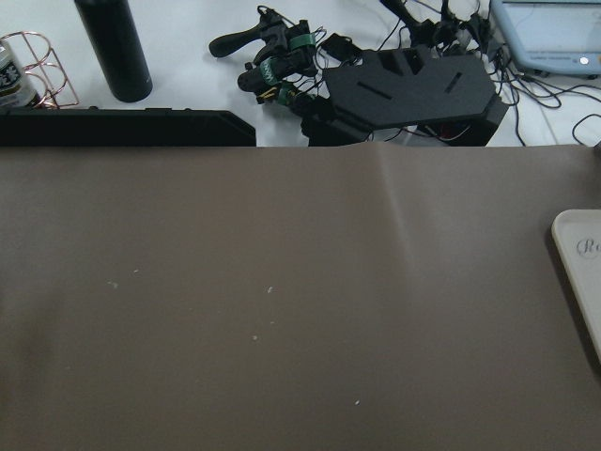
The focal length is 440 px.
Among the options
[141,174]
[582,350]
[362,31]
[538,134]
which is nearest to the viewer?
[582,350]

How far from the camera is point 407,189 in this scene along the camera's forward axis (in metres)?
0.556

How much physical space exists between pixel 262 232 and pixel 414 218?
0.611 ft

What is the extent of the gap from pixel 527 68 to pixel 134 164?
2.363ft

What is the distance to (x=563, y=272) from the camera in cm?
51.3

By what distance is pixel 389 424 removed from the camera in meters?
0.417

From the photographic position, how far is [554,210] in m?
0.555

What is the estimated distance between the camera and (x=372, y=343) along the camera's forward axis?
45.5cm

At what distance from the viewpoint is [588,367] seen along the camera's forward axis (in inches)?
18.02

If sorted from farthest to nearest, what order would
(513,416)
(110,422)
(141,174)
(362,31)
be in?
(362,31) > (141,174) > (513,416) > (110,422)

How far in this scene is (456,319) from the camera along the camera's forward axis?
47.4cm

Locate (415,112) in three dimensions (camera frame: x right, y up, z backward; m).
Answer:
(0.155, 0.157, -0.591)

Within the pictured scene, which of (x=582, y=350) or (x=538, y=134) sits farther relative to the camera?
(x=538, y=134)

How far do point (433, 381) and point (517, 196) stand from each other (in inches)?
10.72

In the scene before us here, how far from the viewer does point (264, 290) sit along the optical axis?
47.5cm

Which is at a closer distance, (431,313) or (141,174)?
(431,313)

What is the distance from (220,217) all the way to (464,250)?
0.292 meters

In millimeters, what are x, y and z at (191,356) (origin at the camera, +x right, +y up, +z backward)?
(-109, -128, -435)

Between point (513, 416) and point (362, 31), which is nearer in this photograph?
point (513, 416)

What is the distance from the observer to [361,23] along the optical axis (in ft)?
2.897

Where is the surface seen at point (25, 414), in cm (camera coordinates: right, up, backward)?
(-25.3, -17.2, -39.9)

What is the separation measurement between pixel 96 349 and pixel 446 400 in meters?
0.350

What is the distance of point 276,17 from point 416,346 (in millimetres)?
566
